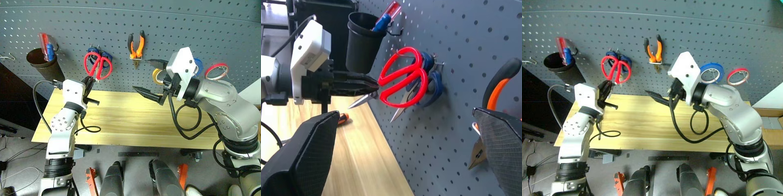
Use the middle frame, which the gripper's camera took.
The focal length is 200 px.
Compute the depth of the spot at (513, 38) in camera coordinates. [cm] About 20.4 cm from the camera.
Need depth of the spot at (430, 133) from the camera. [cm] It's roughly 34.0 cm from the lens.
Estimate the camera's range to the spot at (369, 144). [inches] It's roughly 19.4 in from the lens.
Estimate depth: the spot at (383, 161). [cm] It's about 46.0 cm away.
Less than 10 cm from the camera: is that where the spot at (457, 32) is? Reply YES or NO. NO
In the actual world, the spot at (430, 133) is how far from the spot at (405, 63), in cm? It's about 15.1 cm.
